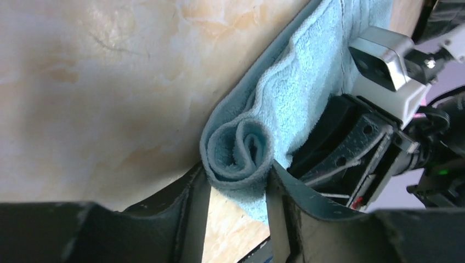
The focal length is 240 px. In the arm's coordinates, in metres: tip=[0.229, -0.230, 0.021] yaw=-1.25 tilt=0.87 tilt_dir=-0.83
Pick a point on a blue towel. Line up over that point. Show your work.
Blue towel: pixel (236, 164)
Going straight down, the gripper lands at: (219, 152)
Offset right in the picture ≈ -0.009 m, ignoring height (the point only appears right of the landing spot because of the viewpoint)
Offset up in the picture ≈ 0.009 m, ignoring height (the point only appears below the landing spot because of the viewpoint)
Picture right, in the arm's axes = (cos(yaw), sin(yaw)) = (cos(-1.25), sin(-1.25)) = (0.315, -0.949)
Picture up, in the arm's axes = (-sin(yaw), cos(yaw)) = (0.949, 0.315)
Move = offset right × picture right + offset up × picture up = -0.009 × (0.315, -0.949) + 0.009 × (0.949, 0.315) = (0.006, 0.011) m
Goal = tip + move = (0.229, -0.230) + (0.006, 0.011) = (0.235, -0.219) m
Length of the move = √(0.006² + 0.011²) = 0.013 m
Lined up before the move (within 0.02 m)? 0.013 < 0.02, so yes
